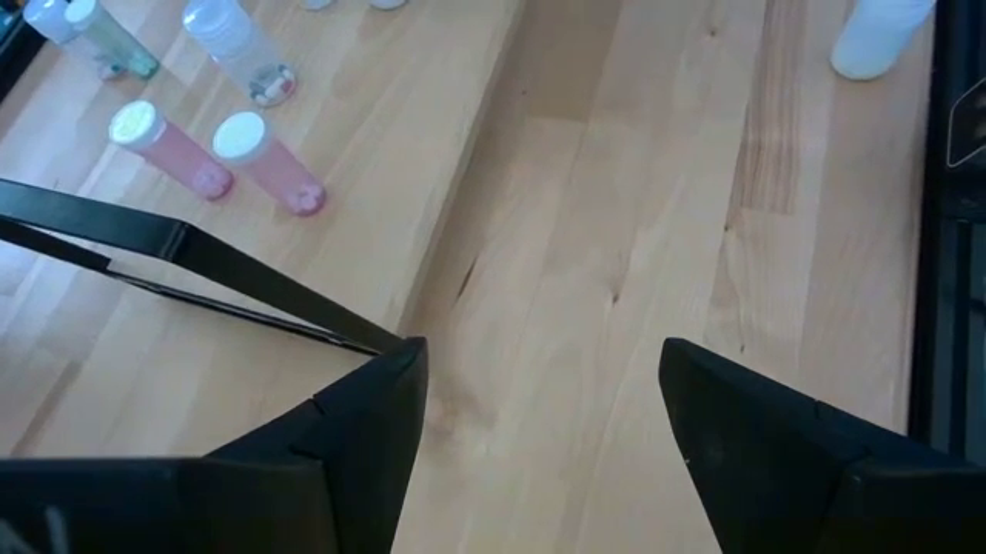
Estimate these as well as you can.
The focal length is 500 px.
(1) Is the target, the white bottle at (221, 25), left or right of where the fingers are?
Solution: Left
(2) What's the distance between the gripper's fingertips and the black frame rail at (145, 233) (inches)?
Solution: 4 inches
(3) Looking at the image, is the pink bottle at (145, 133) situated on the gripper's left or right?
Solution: Left
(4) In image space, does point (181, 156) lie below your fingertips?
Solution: No
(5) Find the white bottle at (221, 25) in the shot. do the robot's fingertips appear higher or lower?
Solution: Lower
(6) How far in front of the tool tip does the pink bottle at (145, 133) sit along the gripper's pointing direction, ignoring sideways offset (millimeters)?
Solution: 161 millimeters
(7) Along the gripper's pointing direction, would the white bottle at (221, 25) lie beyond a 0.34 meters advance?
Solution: No
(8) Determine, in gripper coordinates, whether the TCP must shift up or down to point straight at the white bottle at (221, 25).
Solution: Up
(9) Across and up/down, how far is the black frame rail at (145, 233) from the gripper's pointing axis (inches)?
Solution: 4 inches to the left and 1 inch up
